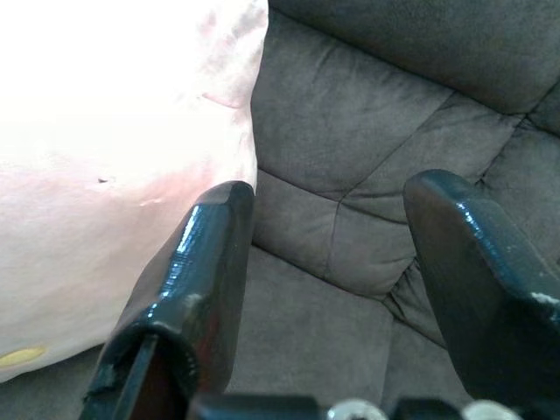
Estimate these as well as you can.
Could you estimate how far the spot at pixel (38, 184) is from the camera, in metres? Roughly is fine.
0.16 metres.
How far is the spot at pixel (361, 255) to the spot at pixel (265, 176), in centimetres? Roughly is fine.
18 centimetres.
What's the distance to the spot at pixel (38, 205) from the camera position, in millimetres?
159 millimetres.
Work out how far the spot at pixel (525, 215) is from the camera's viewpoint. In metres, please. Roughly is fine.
0.45 metres.
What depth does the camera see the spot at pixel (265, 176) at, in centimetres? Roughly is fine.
51 centimetres.
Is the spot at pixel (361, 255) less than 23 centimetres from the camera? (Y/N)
N.
